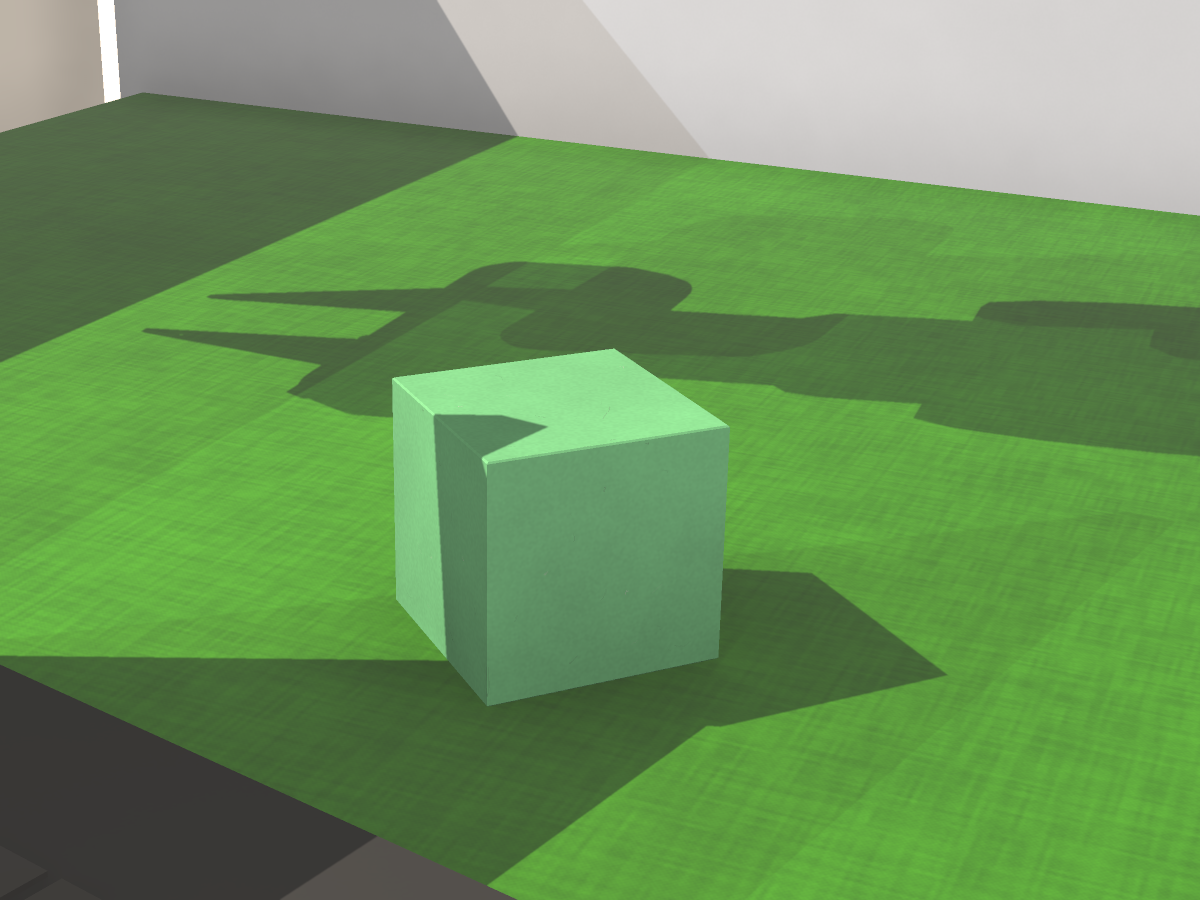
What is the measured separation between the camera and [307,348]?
52.2cm

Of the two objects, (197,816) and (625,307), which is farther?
(625,307)

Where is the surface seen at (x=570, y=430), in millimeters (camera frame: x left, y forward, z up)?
(5, 338, 3)

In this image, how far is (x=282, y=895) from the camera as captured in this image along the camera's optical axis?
10.45 inches

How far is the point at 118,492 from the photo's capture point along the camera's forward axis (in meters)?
0.426

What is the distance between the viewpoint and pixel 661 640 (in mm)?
352

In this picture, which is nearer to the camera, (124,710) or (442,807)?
(442,807)

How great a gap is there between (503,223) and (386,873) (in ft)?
1.320

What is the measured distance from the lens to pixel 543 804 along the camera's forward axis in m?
0.311

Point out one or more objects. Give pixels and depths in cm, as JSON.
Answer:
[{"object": "cube", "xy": [558, 521], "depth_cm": 33.3}]

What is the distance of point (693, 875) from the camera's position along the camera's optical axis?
29.3cm

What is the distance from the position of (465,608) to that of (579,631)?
0.068ft

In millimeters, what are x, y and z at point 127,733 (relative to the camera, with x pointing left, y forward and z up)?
(75, 305, -45)

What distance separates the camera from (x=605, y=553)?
34.0 centimetres

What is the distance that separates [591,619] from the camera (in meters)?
0.343

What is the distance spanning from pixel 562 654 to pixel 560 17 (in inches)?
18.07

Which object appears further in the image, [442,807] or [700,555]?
[700,555]

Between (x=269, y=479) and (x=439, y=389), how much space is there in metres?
0.093
